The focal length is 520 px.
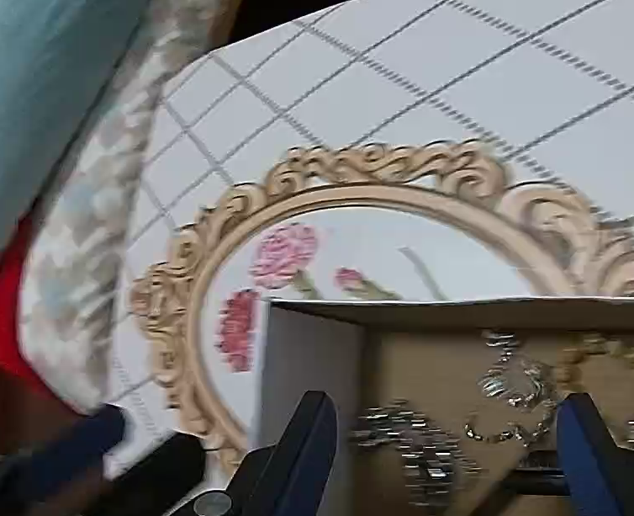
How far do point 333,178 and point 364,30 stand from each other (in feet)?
0.34

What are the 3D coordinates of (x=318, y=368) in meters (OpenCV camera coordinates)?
(0.000, 0.049, 0.229)

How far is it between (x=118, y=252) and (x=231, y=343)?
0.21m

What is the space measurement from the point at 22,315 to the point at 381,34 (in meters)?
0.41

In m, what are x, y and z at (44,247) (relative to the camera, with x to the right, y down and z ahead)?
(-0.272, -0.012, 0.461)

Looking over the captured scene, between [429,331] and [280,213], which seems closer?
[429,331]

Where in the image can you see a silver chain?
[414, 448]

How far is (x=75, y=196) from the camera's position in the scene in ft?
1.52

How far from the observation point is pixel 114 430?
0.660ft

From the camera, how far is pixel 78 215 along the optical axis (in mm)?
458

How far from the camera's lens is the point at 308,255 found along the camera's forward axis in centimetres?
29.4

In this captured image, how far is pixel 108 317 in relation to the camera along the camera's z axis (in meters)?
0.46

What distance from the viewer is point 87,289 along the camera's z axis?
455 millimetres

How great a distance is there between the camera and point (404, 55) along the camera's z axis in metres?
0.29

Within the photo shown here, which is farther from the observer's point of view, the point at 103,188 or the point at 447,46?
the point at 103,188

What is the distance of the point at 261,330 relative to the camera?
0.675ft

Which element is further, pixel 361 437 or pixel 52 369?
pixel 52 369

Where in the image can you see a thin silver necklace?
[512,382]

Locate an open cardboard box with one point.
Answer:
(314,373)

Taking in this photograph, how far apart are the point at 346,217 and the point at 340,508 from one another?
0.15 metres
